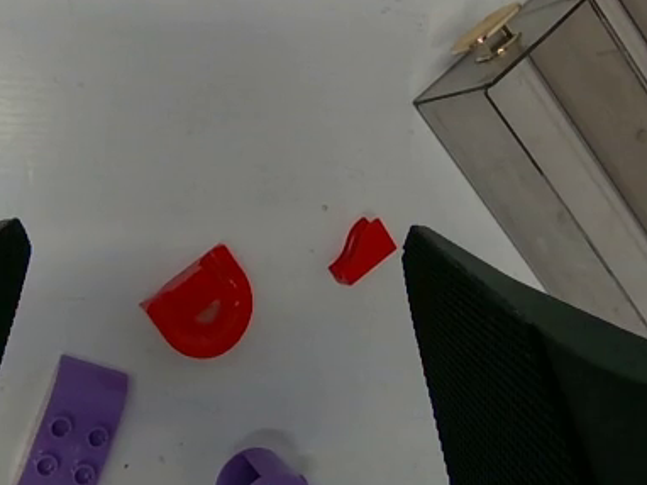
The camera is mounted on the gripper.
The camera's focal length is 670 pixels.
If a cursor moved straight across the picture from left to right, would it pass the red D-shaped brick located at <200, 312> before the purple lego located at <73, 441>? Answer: no
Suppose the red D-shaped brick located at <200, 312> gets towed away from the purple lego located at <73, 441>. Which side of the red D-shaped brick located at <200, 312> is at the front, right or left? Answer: right
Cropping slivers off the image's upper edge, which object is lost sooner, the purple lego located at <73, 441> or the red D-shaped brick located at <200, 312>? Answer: the red D-shaped brick
